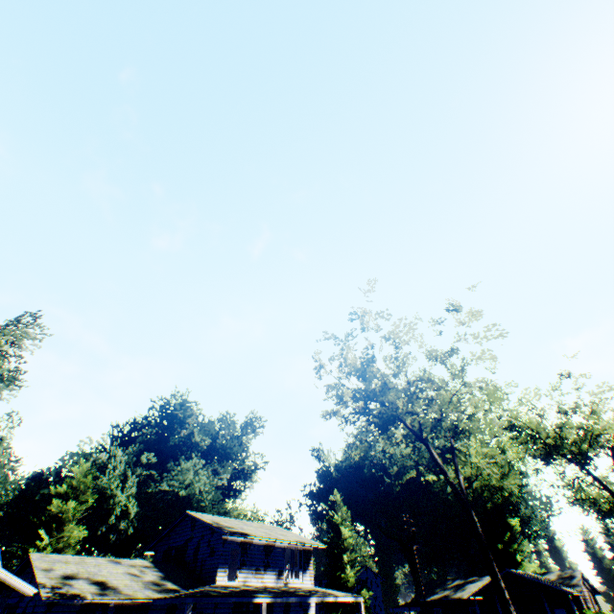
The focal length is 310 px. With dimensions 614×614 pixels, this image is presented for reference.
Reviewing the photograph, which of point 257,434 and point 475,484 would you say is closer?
point 475,484

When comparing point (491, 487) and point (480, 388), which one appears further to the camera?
point (491, 487)

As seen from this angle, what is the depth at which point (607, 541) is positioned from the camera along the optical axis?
79.4 meters

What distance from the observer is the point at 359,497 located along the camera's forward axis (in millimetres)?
65000

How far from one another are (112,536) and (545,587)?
47854 mm

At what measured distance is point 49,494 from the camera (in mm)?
33312

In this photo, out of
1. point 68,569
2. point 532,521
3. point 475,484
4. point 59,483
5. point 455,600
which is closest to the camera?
point 68,569

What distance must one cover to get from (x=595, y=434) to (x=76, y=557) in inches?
2222

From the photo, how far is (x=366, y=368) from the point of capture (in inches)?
943

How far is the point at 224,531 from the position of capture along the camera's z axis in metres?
22.7

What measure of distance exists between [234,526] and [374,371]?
17.4 meters

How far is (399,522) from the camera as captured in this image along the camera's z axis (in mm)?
58969

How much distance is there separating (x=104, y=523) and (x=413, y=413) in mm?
35291

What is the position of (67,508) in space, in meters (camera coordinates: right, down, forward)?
(-23.04, 19.44, 29.55)

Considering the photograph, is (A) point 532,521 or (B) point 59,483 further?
(A) point 532,521

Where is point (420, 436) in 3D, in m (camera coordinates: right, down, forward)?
(8.82, 10.08, 23.81)

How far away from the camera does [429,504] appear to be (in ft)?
197

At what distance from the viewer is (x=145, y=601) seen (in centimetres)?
1734

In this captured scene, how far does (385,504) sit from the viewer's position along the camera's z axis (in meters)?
60.4

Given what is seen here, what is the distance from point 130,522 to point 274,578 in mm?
20015

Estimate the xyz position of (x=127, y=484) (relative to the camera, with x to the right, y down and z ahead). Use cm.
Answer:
(-2049, 2016, 3497)

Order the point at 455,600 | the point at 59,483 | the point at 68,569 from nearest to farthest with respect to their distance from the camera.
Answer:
the point at 68,569
the point at 59,483
the point at 455,600

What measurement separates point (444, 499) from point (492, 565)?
45.1 meters
